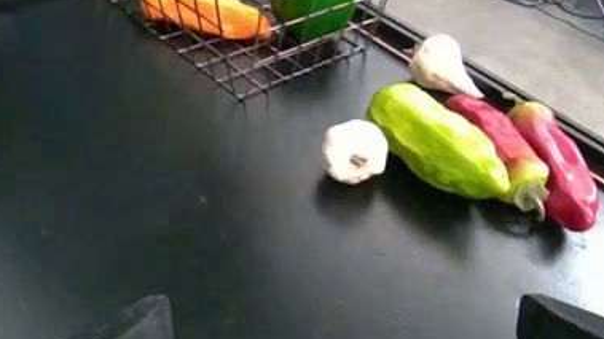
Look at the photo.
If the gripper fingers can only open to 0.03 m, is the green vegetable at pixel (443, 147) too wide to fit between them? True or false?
true
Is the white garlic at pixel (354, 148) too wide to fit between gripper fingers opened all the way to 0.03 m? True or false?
true
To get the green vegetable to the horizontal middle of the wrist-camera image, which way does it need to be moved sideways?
left
